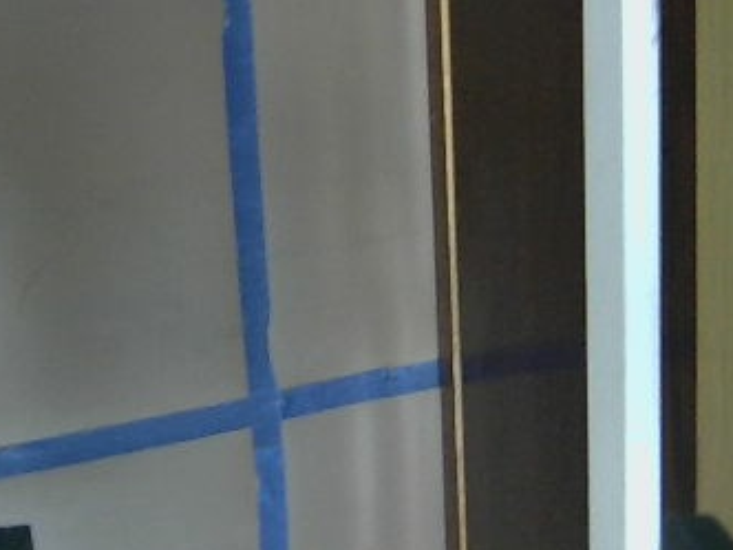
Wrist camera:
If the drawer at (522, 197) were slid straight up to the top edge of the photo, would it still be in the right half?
yes
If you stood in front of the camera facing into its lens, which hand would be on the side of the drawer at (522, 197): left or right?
left
